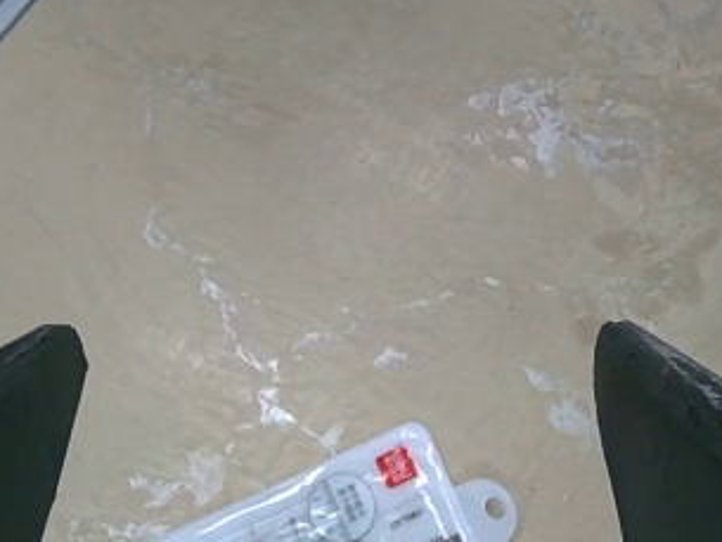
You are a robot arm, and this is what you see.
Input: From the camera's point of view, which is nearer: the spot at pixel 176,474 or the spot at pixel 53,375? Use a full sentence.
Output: Comparing the spot at pixel 176,474 and the spot at pixel 53,375, the smaller distance from the camera belongs to the spot at pixel 53,375.
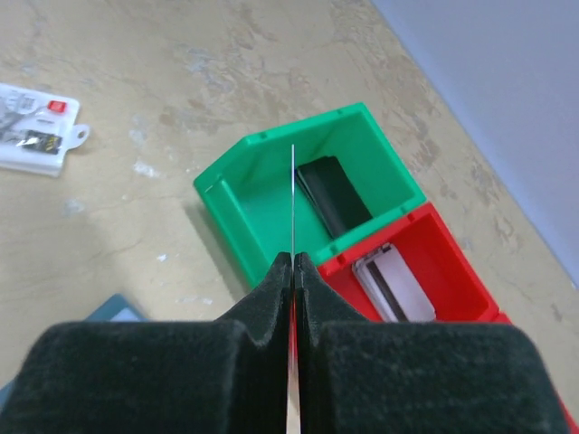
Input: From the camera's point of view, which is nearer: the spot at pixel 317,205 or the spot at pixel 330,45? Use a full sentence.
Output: Comparing the spot at pixel 317,205 and the spot at pixel 330,45, the smaller distance from the camera belongs to the spot at pixel 317,205.
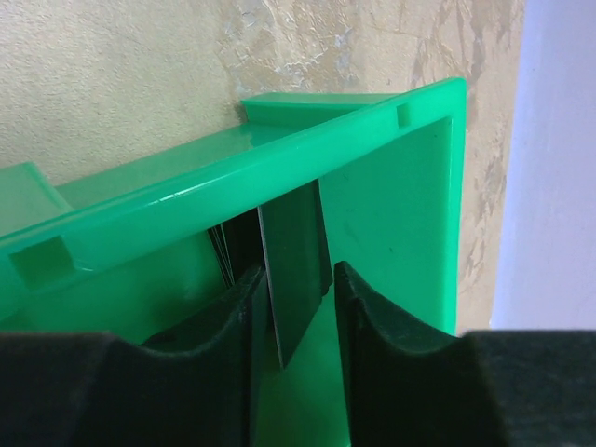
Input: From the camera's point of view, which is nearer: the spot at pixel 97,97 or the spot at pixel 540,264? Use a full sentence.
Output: Comparing the spot at pixel 97,97 and the spot at pixel 540,264, the smaller distance from the camera belongs to the spot at pixel 97,97.
